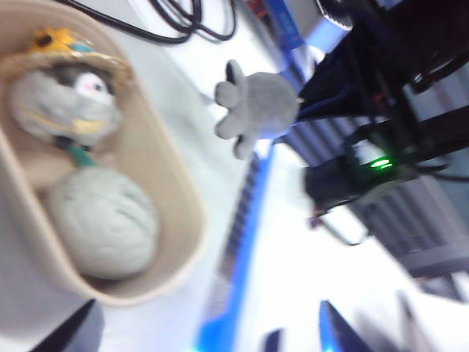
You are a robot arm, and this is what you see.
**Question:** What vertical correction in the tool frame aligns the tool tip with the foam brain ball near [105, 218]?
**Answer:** Move the gripper 4.3 centimetres down.

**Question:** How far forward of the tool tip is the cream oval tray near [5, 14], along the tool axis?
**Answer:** About 15.6 centimetres.

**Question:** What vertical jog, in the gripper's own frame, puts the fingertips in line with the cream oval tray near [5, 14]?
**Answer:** You'd move 5.0 centimetres up.

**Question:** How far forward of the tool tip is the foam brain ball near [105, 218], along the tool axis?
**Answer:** About 9.1 centimetres.

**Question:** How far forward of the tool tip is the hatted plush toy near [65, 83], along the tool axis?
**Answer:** About 13.5 centimetres.

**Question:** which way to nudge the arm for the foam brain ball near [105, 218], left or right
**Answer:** I'd say left.

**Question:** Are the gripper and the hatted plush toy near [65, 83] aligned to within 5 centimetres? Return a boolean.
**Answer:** false

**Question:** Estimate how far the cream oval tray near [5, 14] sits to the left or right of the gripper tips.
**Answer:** Something like 12.8 centimetres to the left.

